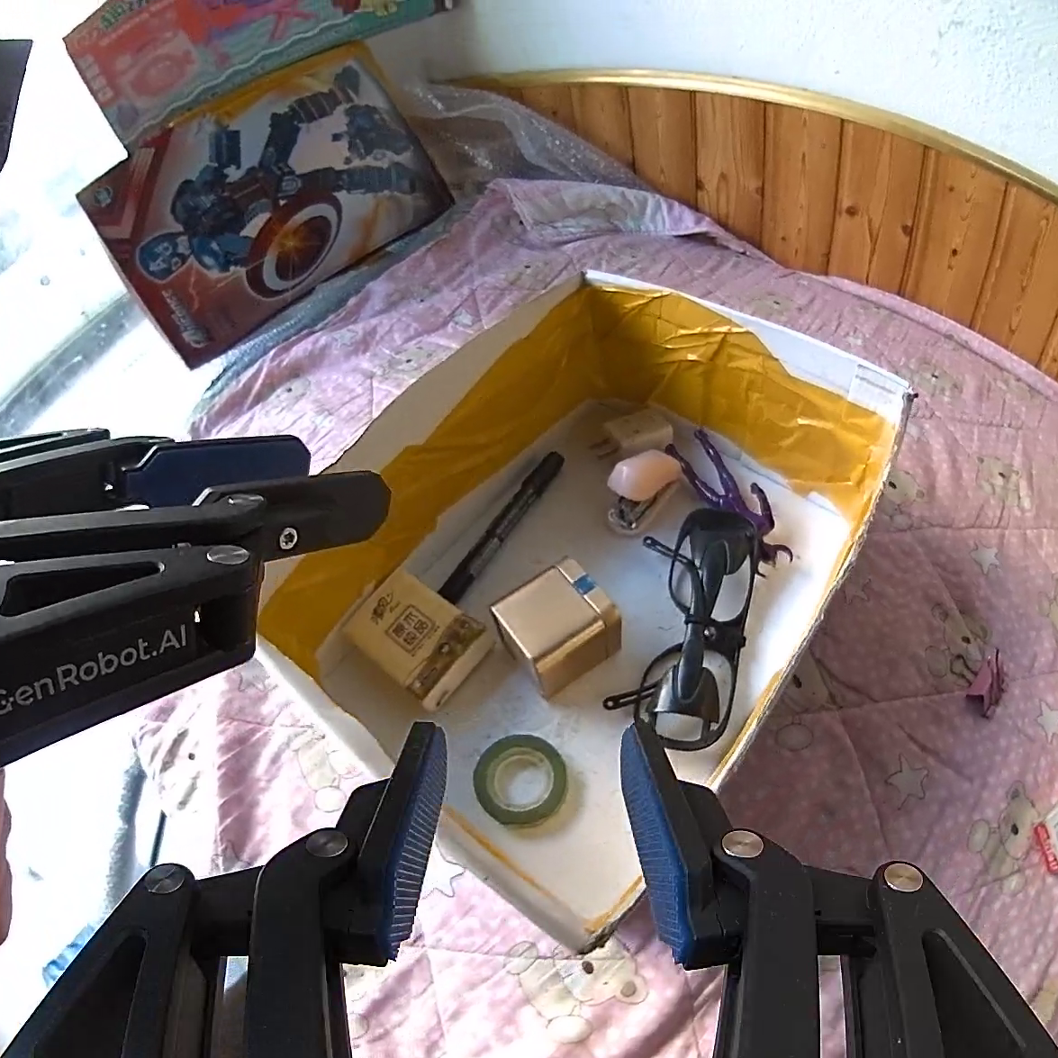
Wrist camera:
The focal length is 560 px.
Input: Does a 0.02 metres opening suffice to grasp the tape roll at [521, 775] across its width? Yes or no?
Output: No
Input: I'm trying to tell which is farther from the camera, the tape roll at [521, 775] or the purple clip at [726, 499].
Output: It's the purple clip.
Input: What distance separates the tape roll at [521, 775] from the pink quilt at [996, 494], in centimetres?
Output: Looks like 42 centimetres.
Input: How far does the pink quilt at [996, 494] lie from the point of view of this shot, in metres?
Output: 0.32 metres.
